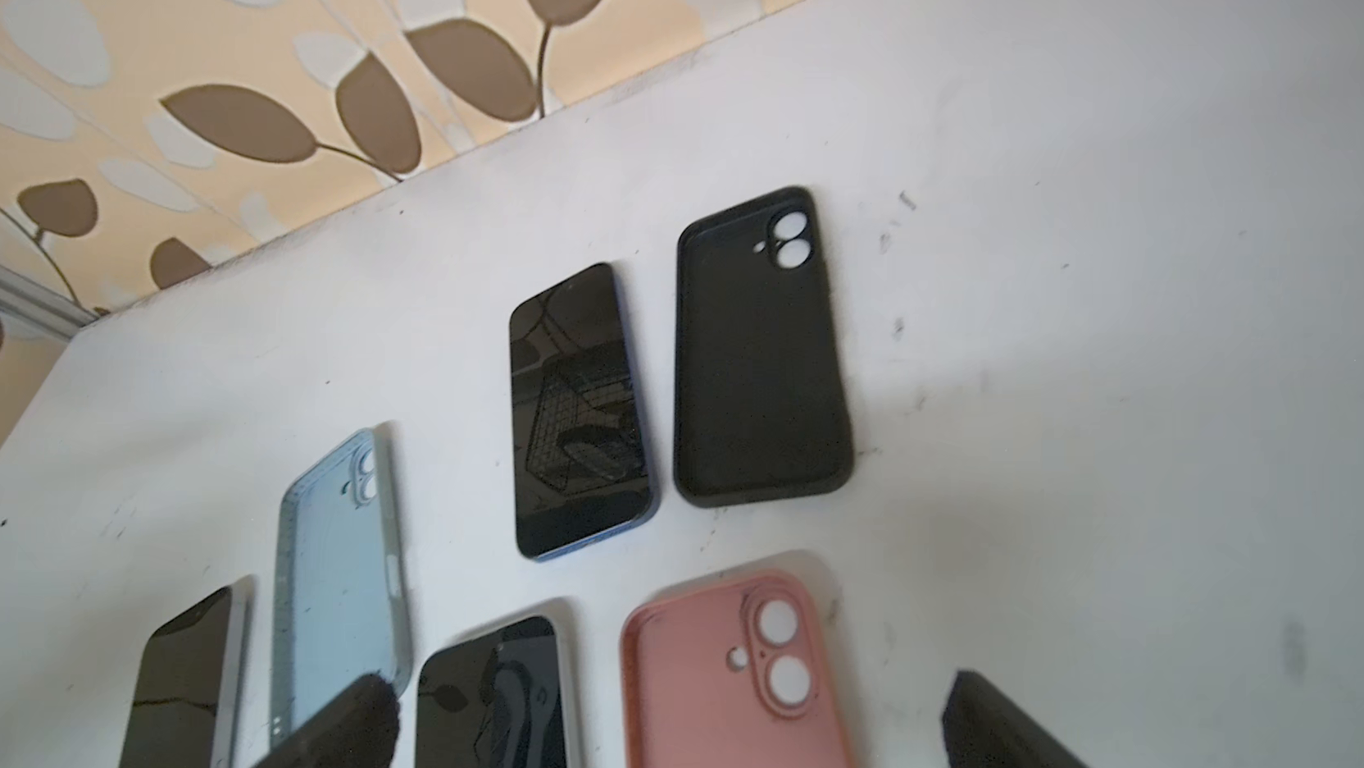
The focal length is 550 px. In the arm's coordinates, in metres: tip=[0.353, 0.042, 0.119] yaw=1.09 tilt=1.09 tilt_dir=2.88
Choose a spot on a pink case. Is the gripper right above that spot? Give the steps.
Pink case: pixel (731, 747)
Where the gripper would land: (787, 739)
Error right in the picture ~ -0.019 m
Error up in the picture ~ -0.002 m
Picture right, in the arm's axes = (cos(yaw), sin(yaw)) = (cos(1.09), sin(1.09)) = (0.462, 0.887)
Picture up, in the arm's axes = (-sin(yaw), cos(yaw)) = (-0.887, 0.462)
Move = error right * picture right + error up * picture up = -0.019 * (0.462, 0.887) + (-0.002) * (-0.887, 0.462) = (-0.007, -0.018) m
New position = tip + move = (0.353, 0.042) + (-0.007, -0.018) = (0.346, 0.024) m
Distance to move = sqrt((-0.007)**2 + (-0.018)**2) = 0.019 m
Lined up (within 0.02 m)? 0.019 < 0.02, so yes
